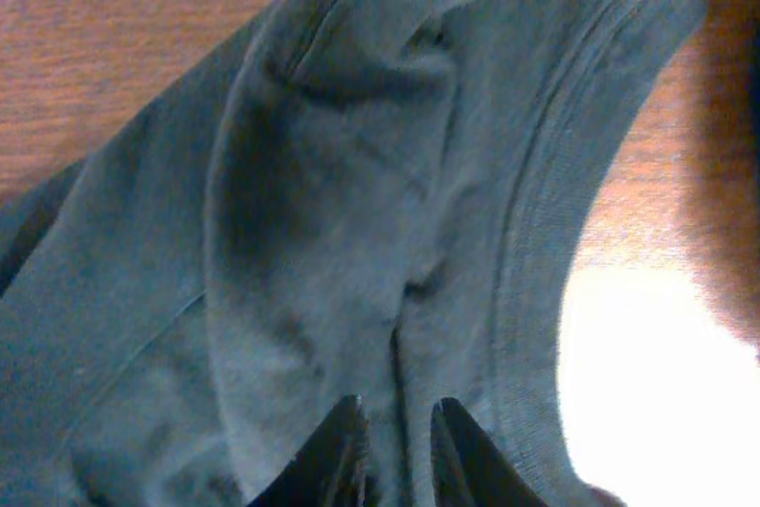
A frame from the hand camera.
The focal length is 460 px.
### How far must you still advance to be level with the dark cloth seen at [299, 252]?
around 6.8cm

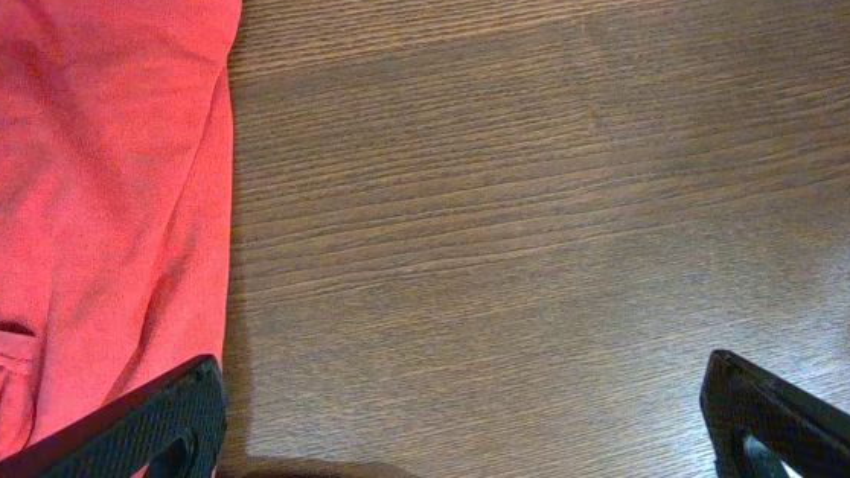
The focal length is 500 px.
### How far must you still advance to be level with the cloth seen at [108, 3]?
around 14.5cm

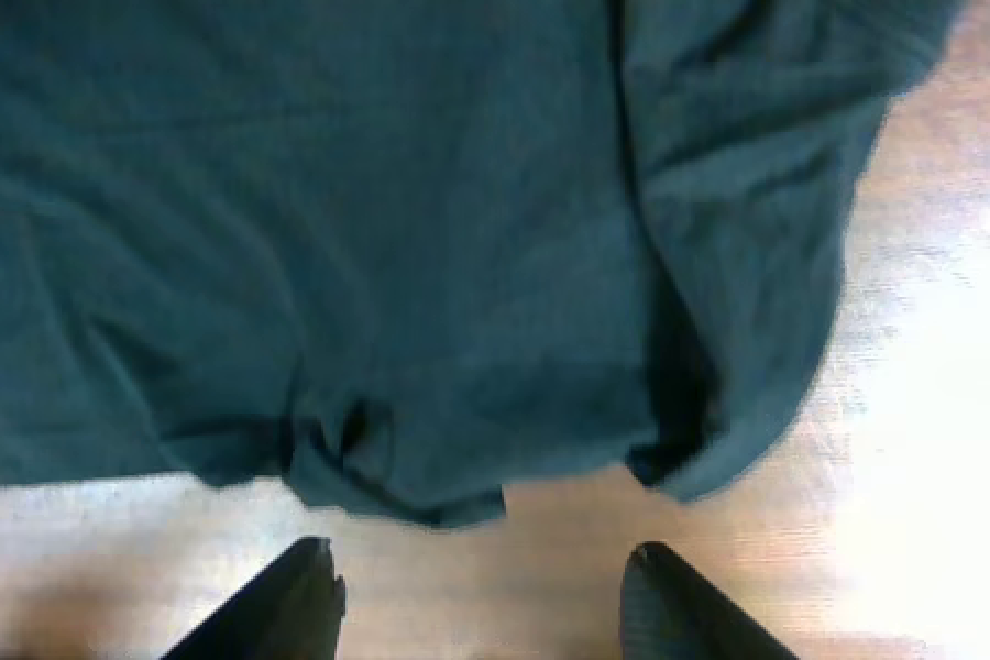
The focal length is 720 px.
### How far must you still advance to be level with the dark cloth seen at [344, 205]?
around 19.5cm

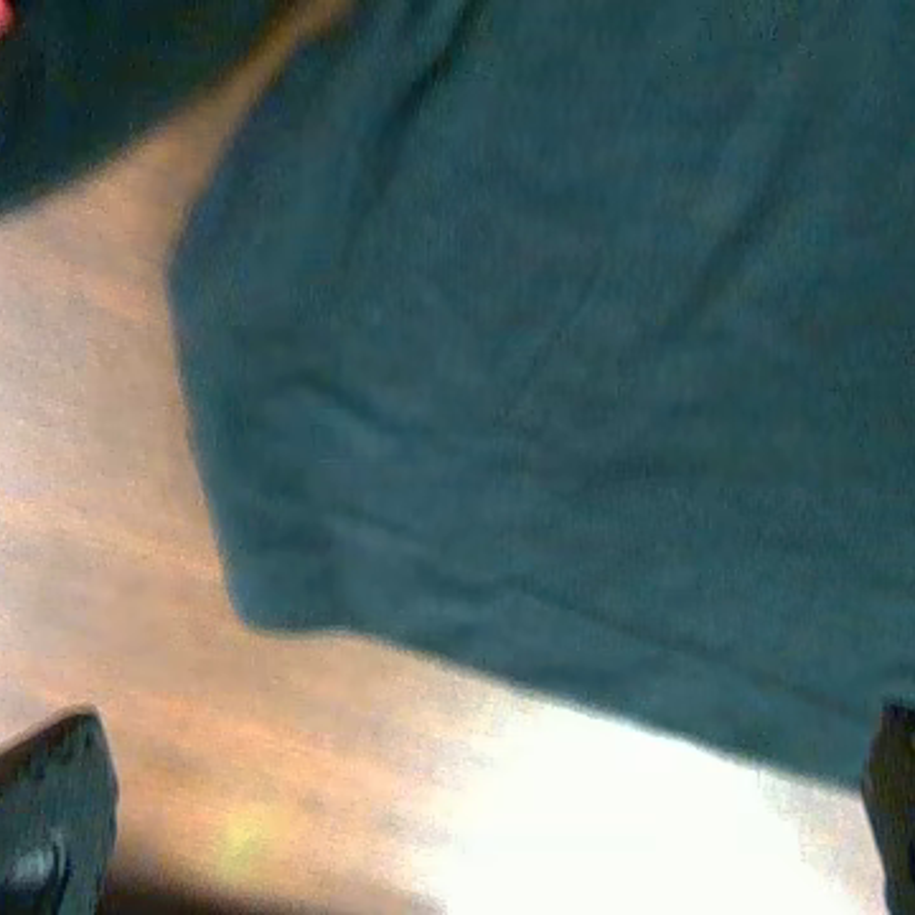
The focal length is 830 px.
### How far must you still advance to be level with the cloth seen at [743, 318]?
around 18.0cm

